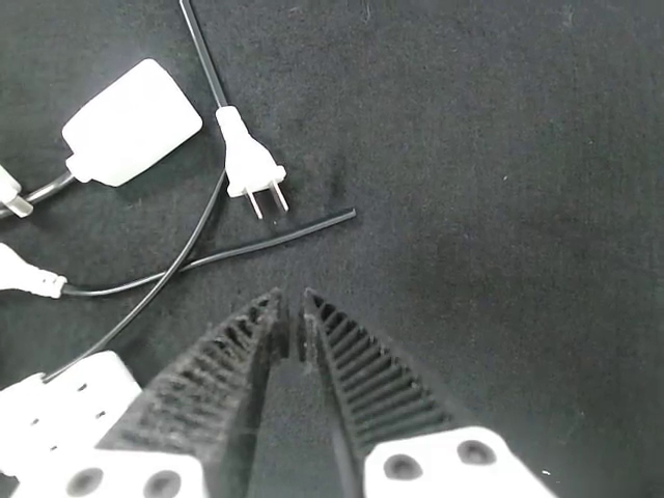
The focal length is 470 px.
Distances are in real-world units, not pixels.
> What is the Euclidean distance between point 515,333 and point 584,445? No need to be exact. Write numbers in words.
Two inches
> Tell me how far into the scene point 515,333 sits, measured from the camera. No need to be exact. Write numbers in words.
Eight inches
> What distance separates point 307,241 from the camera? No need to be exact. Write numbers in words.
Eight inches
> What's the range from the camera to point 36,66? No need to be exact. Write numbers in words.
Eight inches
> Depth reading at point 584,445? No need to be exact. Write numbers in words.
Eight inches
